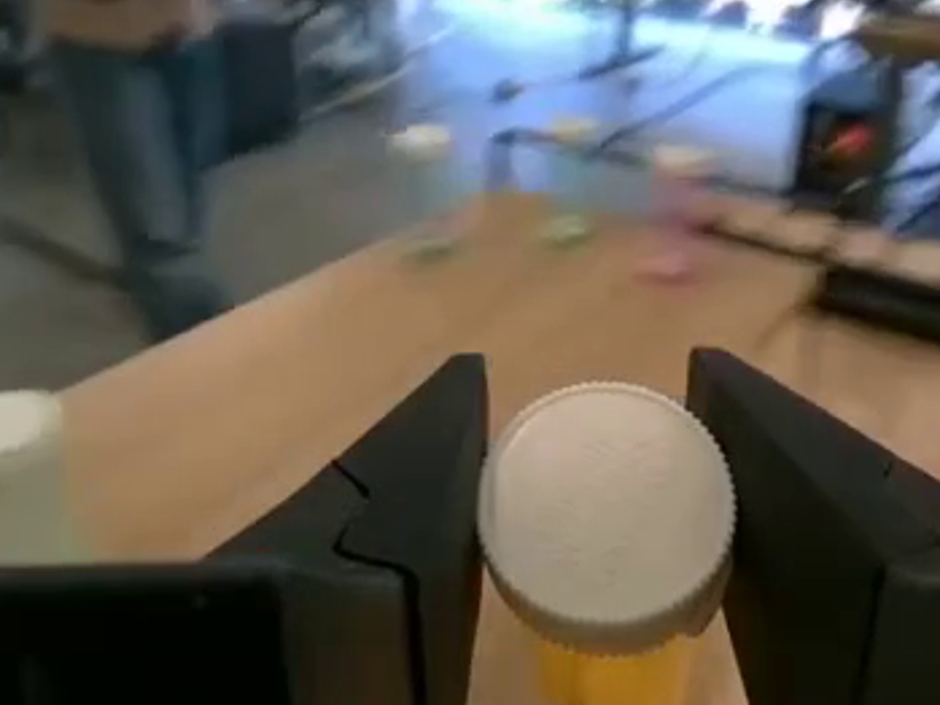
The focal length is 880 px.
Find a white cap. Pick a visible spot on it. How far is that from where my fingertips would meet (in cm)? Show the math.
Where the fingertips would meet: pixel (582, 395), depth ≈ 11.0 cm
White cap: pixel (610, 507), depth ≈ 8.6 cm
Forward = object depth - fingertip depth = 8.6 - 11.0 = -2.4 cm
Right of the fingertips ≈ 0.1 cm
Down from the fingertips ≈ 0.7 cm
Straight-line distance = sqrt(forward^2 + right^2 + down^2) = sqrt((-2.4)^2 + 0.1^2 + 0.7^2) = 2.5 cm
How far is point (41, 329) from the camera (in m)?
2.253
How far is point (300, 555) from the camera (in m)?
0.060
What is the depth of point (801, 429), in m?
0.082
